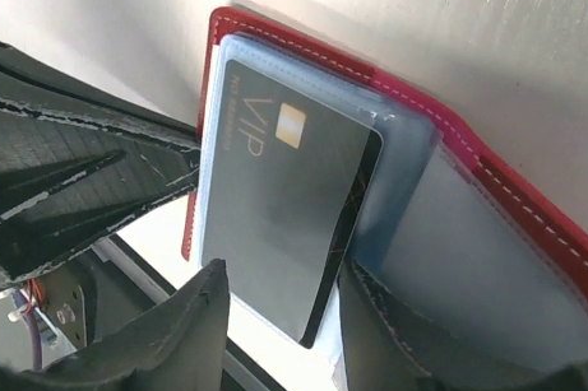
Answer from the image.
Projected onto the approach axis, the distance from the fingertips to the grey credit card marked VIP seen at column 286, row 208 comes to 17 mm.
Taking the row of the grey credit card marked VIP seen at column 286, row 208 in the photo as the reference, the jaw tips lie below it.
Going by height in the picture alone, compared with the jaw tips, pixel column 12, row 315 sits lower.
